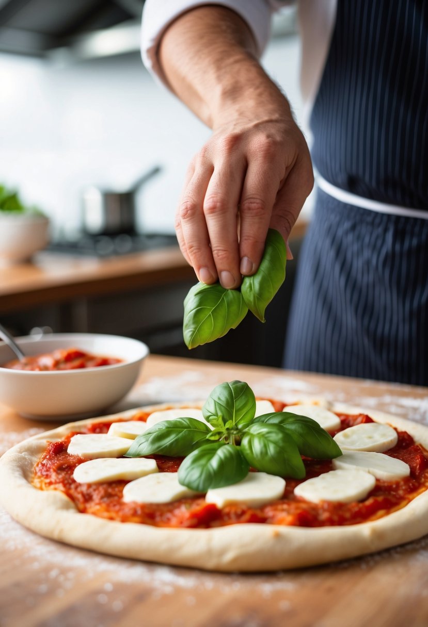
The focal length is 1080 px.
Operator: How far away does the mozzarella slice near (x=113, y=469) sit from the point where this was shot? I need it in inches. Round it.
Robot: Depth: 28 inches.
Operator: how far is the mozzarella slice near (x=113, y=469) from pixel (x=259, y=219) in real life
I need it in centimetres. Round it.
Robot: It's about 19 centimetres.
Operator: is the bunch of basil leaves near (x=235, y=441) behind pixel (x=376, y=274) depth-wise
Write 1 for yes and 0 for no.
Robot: 0
